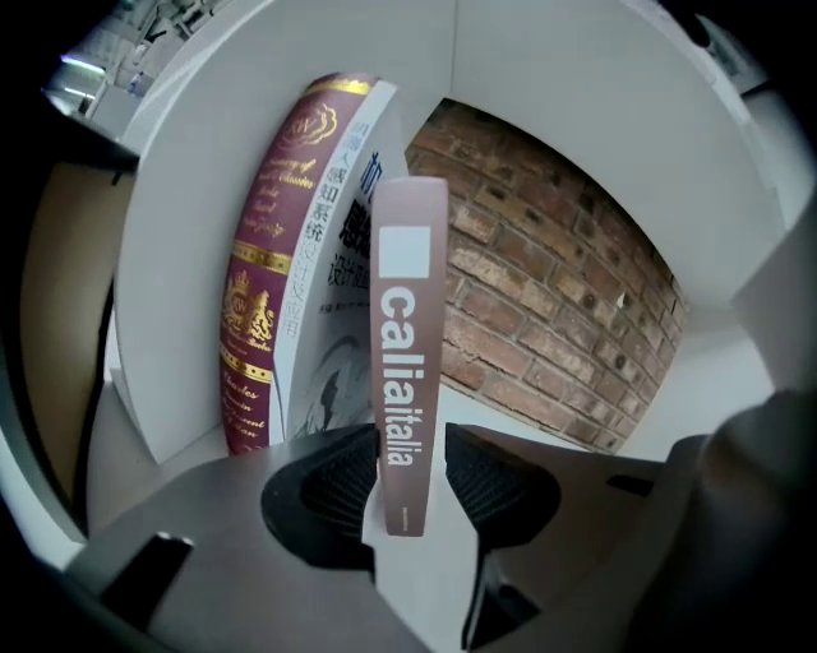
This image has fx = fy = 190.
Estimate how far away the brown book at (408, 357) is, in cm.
8.4
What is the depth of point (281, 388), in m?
0.07
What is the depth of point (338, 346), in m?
0.12
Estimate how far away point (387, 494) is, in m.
0.10
